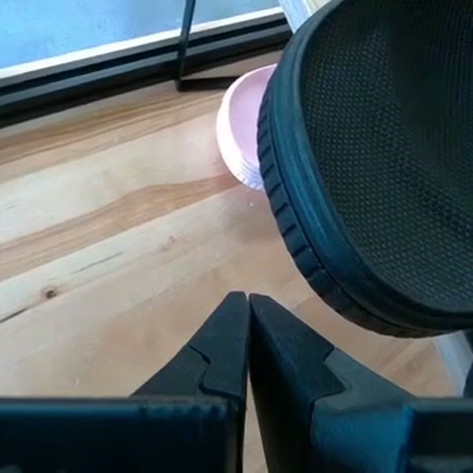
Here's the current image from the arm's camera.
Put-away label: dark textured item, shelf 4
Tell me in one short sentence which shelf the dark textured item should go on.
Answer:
It should go on shelf 4.
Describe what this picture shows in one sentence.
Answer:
A black gripper points across a light wooden surface towards a big dark item with a textured inside and a ridged rim, with a smaller pink item partly hidden behind it.
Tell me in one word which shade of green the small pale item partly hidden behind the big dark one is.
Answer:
Pink
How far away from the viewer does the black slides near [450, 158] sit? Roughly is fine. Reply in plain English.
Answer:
The depth is 106 mm.
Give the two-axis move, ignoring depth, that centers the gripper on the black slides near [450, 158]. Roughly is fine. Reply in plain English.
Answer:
Adjust 48 mm right and 39 mm up.
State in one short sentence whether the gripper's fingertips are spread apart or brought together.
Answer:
The gripper's fingertips are brought together.
